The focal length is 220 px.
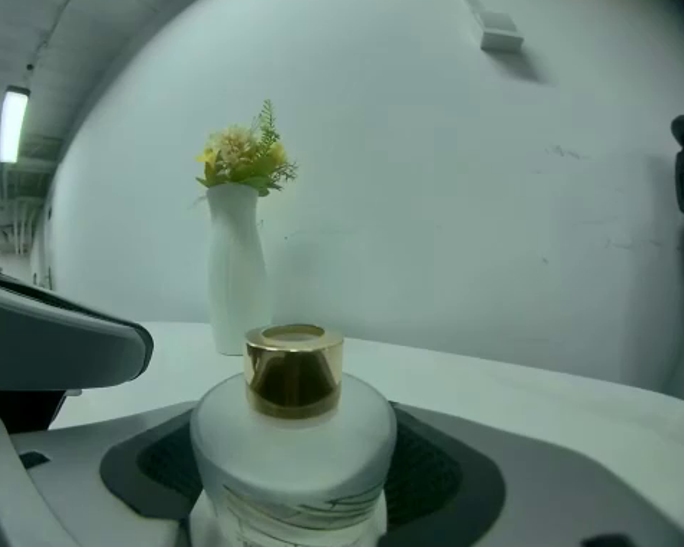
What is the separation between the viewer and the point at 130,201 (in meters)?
0.527

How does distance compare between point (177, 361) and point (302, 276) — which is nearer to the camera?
point (177, 361)

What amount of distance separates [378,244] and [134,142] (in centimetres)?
94.7

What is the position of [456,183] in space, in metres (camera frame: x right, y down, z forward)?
(0.183, -0.142, 0.326)

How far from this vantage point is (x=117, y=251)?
555 millimetres

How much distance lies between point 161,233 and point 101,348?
1.988 feet

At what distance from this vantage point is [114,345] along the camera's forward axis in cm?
6.0

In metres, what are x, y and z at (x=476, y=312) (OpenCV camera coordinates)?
(0.215, 0.058, 0.326)

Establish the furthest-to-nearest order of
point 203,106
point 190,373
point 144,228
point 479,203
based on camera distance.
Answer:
point 144,228 > point 203,106 > point 479,203 > point 190,373

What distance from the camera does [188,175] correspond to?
1.468 ft

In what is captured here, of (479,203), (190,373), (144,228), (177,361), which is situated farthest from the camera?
(144,228)

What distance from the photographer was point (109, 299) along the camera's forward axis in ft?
1.933

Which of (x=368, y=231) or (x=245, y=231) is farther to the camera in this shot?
(x=368, y=231)

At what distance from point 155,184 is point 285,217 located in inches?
19.08

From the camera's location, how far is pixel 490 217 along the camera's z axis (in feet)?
1.036

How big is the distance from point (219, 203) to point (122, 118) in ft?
3.444

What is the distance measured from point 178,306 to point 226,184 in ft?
1.384

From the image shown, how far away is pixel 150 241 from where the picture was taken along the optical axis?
49.8 cm

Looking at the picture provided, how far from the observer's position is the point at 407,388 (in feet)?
0.688

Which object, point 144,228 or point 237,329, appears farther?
point 144,228

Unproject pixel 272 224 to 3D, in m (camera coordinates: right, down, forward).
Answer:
(-0.131, -0.096, 0.399)

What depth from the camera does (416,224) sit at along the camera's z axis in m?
0.343

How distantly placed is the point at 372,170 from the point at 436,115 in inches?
5.83
